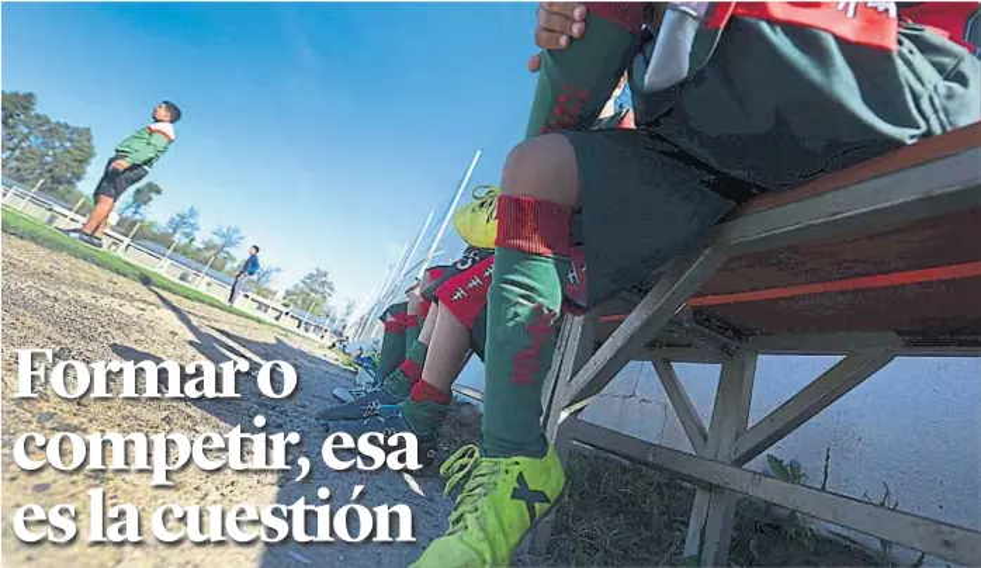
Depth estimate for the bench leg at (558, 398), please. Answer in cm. 107.4 cm or so.
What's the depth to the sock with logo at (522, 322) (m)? Looks like 0.782 m.
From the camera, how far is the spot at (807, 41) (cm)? The depth is 66.6 cm.
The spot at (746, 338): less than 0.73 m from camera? Nope.
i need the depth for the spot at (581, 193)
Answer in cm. The spot at (581, 193) sits about 78.9 cm away.
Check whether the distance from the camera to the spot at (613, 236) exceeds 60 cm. Yep.
